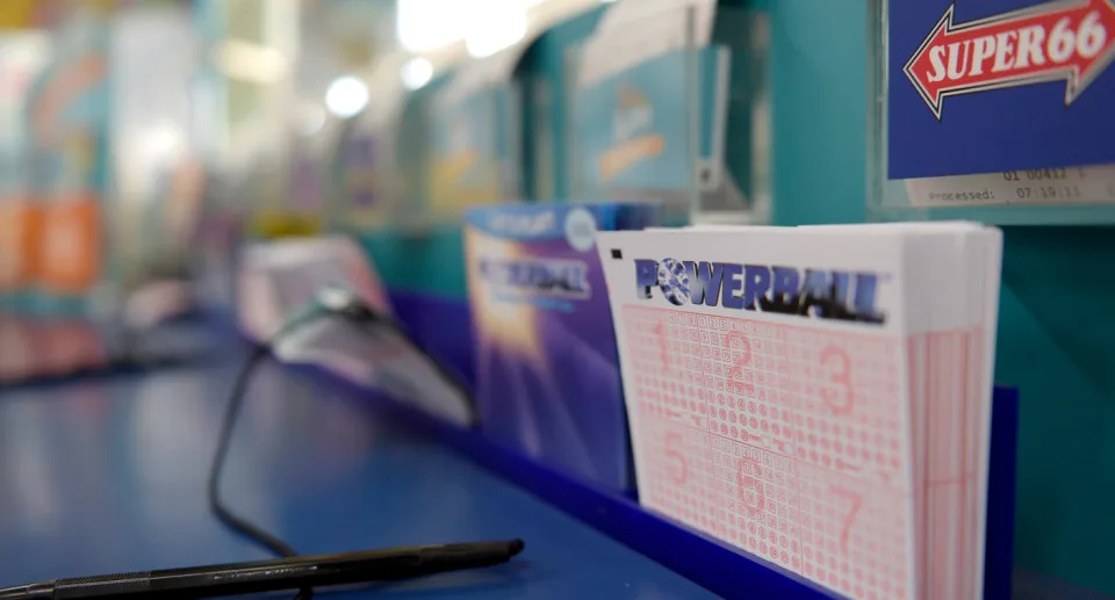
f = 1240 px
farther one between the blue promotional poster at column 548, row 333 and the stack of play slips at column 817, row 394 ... blue promotional poster
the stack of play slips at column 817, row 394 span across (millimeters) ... 92
